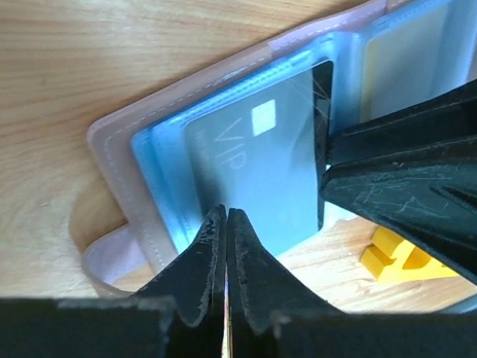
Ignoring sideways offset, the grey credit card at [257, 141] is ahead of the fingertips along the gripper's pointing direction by 0.014 m.
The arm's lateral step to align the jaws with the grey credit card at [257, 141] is 0.010 m right.
